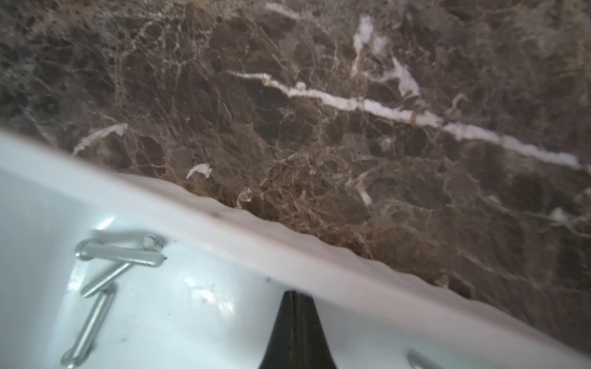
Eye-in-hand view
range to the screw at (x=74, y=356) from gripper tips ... 4 inches.
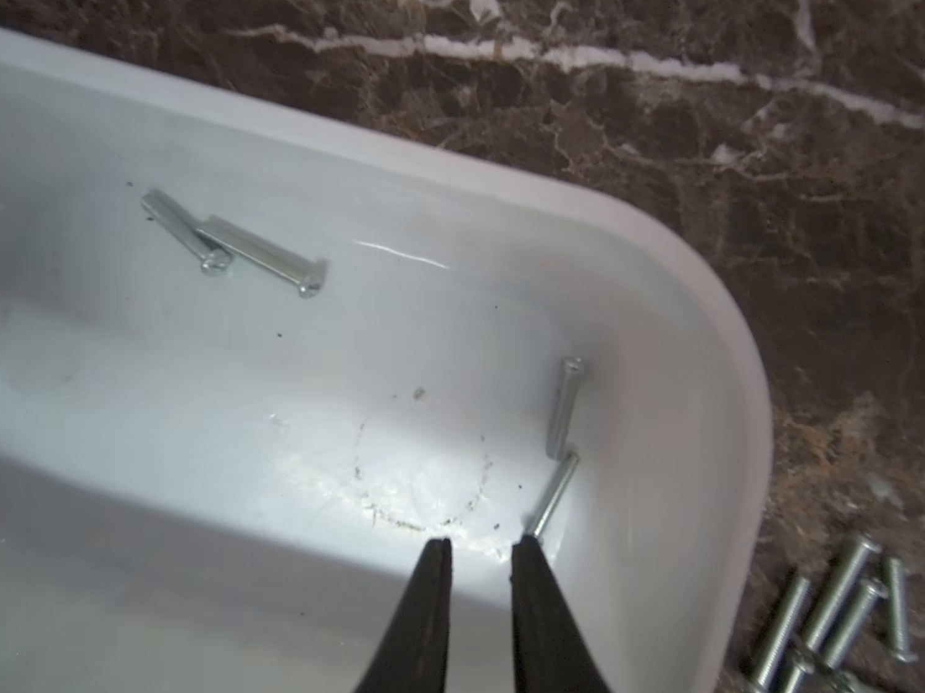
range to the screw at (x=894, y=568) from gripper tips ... 6 inches.
